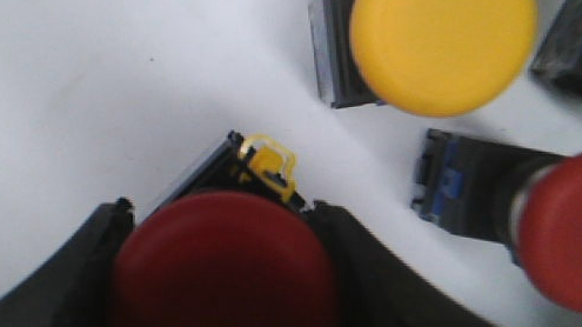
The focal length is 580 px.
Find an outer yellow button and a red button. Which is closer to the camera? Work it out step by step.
Outer yellow button: pixel (445, 13), depth ≈ 12.1 cm
Red button: pixel (225, 308), depth ≈ 9.5 cm
Comparison: 9.5 < 12.1
Closer: red button
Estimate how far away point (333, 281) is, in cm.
10.0
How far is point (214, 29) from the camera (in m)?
0.20
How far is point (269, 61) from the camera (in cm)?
19.7
